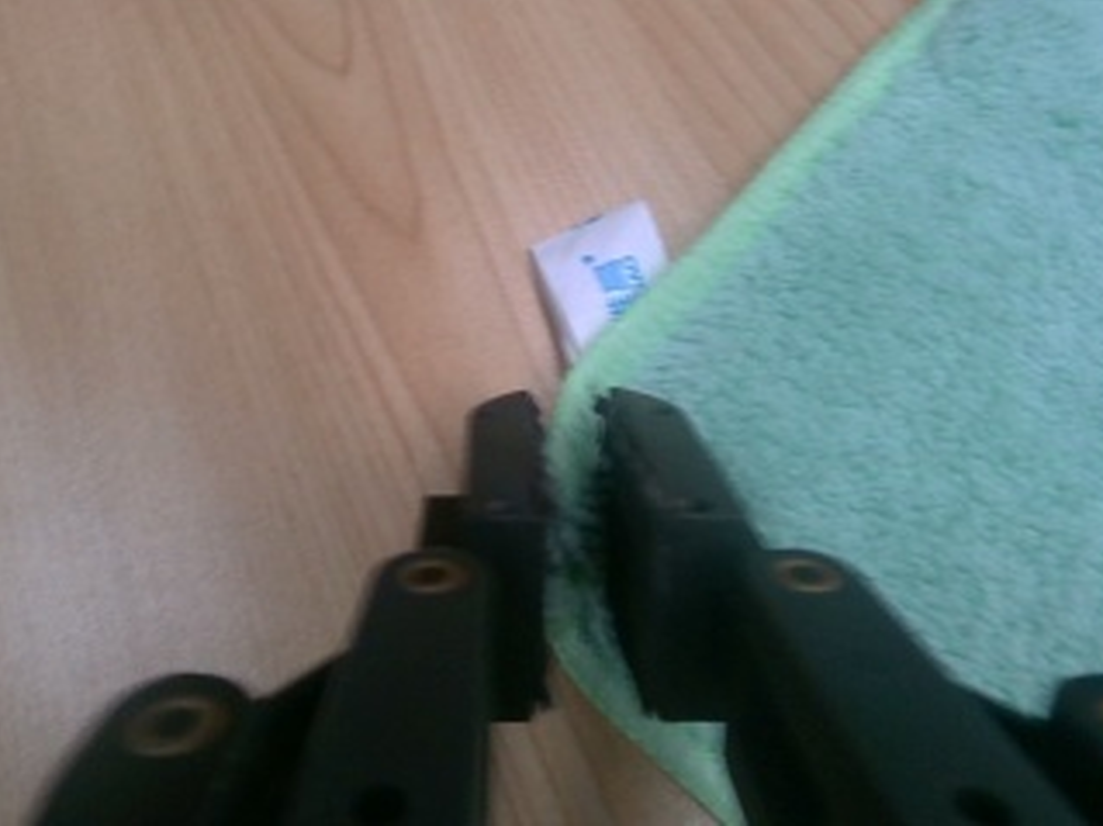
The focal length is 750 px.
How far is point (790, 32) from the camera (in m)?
0.145
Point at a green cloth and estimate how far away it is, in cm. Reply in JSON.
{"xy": [935, 336], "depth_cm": 12.2}
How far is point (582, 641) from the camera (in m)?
0.090
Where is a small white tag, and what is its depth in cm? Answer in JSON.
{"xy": [599, 264], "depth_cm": 12.8}
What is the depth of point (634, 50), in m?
0.144
